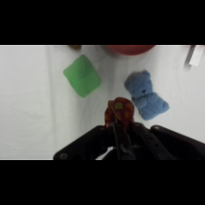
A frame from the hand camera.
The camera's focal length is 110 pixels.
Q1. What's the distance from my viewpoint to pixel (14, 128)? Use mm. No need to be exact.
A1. 359 millimeters.

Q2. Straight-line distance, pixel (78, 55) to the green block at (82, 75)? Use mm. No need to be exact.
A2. 71 millimeters.

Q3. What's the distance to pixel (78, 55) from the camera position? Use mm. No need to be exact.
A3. 319 millimeters.

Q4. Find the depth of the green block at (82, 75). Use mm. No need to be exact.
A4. 296 millimeters.

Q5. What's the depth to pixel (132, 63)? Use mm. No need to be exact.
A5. 336 millimeters.

